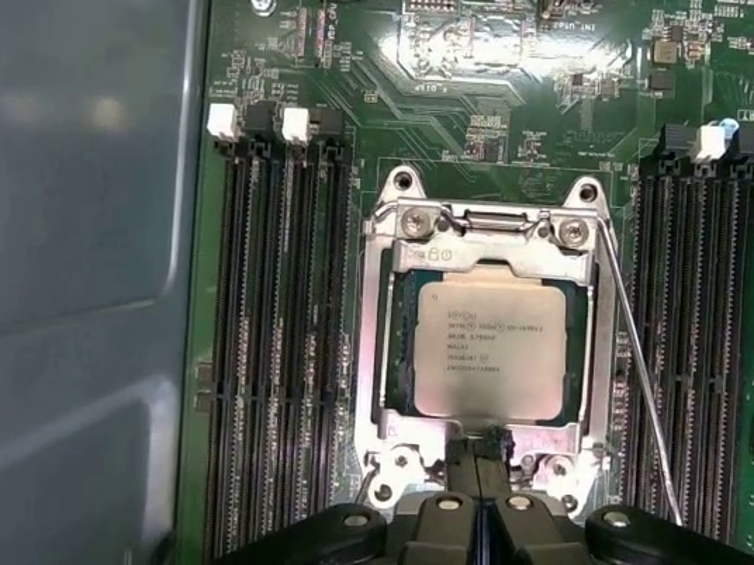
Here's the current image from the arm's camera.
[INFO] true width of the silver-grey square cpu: 1.7 inches
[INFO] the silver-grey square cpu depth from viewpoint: 6.4 inches
